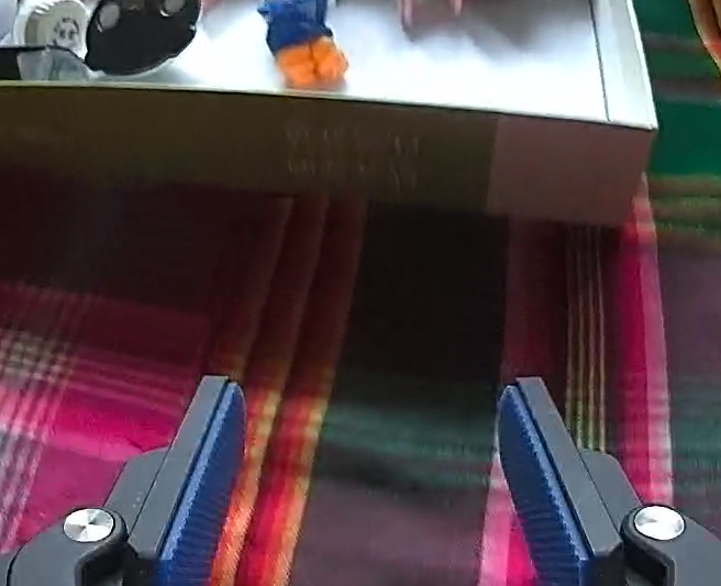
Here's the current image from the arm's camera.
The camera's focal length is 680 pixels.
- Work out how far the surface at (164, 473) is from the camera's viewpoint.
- It's 9.2 centimeters away.
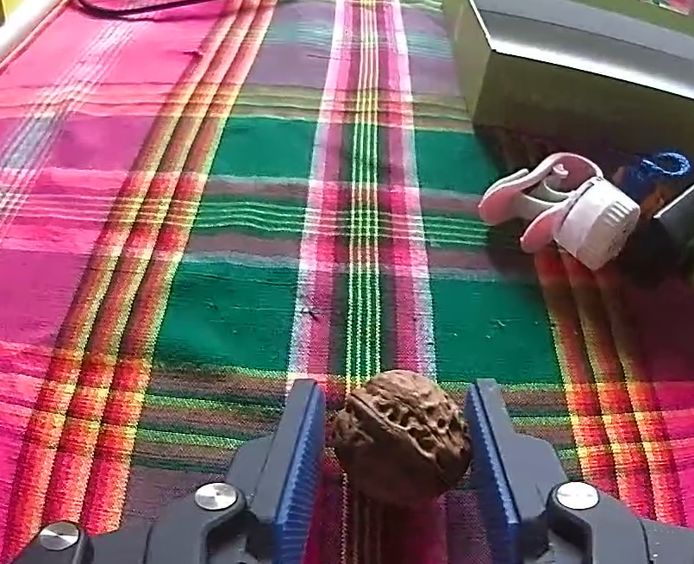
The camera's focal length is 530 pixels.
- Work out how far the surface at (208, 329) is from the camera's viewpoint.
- It's 14.4 centimeters away.
